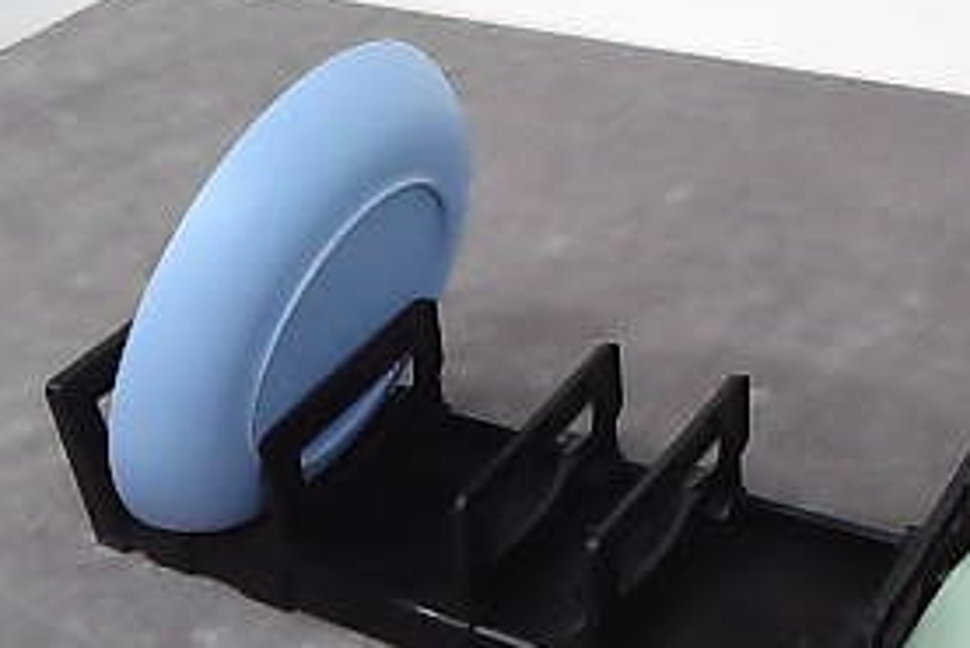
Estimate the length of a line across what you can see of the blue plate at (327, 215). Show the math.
Real size ~ 18.3 cm
Edges: (116, 484), (447, 85)
Size in the image = sqrt((447 - 116)**2 + (484 - 85)**2) = 518 px
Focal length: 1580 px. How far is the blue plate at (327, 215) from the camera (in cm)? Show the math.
Depth = focal length * real size / size in the image = 1580 * 18.3 / 518 = 55.8 cm
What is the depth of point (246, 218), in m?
0.491
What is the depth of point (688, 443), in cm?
54.7
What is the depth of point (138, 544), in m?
0.636
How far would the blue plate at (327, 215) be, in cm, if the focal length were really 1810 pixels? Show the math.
Depth = focal length * real size / size in the image = 1810 * 18.3 / 518 = 63.9 cm
